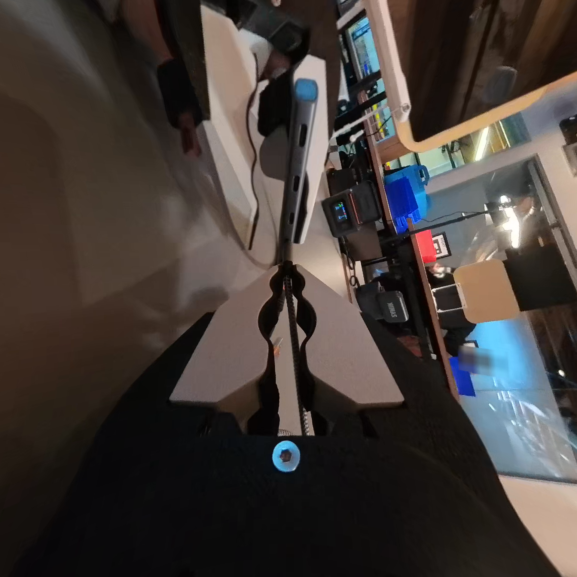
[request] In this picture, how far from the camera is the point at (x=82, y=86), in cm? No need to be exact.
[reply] 12 centimeters
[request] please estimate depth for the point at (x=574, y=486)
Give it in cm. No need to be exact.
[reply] 250 centimeters
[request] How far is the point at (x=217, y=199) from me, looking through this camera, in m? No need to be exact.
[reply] 0.20 meters
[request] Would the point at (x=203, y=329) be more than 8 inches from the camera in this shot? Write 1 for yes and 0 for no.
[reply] 0
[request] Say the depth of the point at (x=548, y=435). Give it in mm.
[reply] 2724 millimeters
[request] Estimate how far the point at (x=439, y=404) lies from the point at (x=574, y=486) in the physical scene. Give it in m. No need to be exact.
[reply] 4.29 meters
